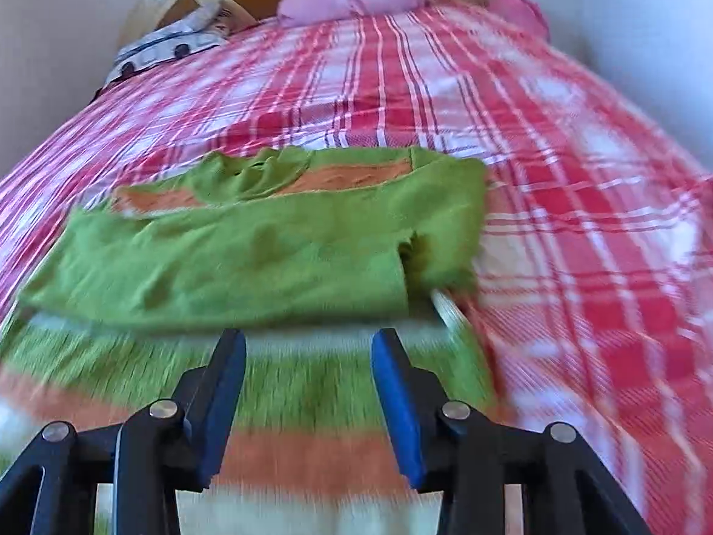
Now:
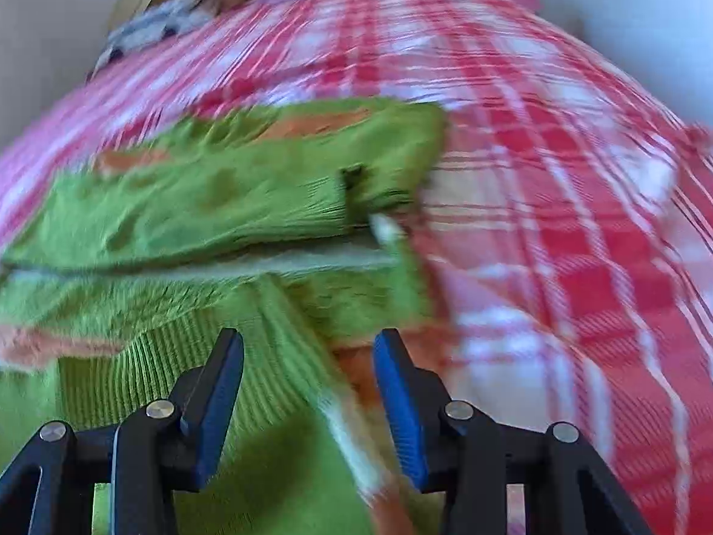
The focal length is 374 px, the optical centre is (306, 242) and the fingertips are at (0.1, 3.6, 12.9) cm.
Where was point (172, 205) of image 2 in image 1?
[211, 263]
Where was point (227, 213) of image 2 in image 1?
[276, 280]
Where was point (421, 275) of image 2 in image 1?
[479, 355]
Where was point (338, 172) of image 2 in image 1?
[395, 244]
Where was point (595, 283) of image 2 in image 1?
[631, 356]
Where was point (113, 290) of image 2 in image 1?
[154, 352]
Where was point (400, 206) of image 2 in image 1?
[455, 282]
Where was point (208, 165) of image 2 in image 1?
[244, 217]
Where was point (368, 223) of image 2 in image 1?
[428, 301]
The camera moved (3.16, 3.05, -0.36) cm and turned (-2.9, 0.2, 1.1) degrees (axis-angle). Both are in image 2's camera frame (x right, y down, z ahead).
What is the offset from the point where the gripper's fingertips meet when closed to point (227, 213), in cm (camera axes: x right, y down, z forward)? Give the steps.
Match in image 1: (276, 280)
Lens distortion: small
Without the rotation = (276, 280) rotated by (2.9, -0.2, -1.1) degrees = (275, 262)
Disparity in y = 262 − 213 = 49 px
Pixels from centre = 262 − 242 = 20 px
Depth = (focal length × move down − pixels from centre × move ahead) / disparity = (374 × 3.05 − 20 × (-0.36)) / 49 = (1140.7 − (-7.2)) / 49 = 1147.9 / 49 = 23.4 cm
Right of the camera = (x − centre x) × depth / focal length = (227 − 306) × 23.4 / 374 = -4.9 cm
Down from the camera = (y − centre y) × depth / focal length = (213 − 242) × 23.4 / 374 = -1.8 cm
Offset = (right, down, depth) − fingertips = (-4.9, -1.8, 23.4) − (0.1, 3.6, 12.9) = (-5.0, -5.4, 10.5) cm
Is that point where the fingertips would close? no
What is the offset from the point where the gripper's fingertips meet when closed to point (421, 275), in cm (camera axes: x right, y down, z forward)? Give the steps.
Match in image 1: (479, 355)
Lens distortion: too large to triangulate
Depth ≈ 16.5 cm
Right of the camera ≈ 5.3 cm
Down from the camera ≈ 1.5 cm
Offset = (right, down, depth) − fingertips = (5.3, 1.5, 16.5) − (0.1, 3.6, 12.9) = (5.2, -2.1, 3.6) cm
Is that point where the fingertips would close? no
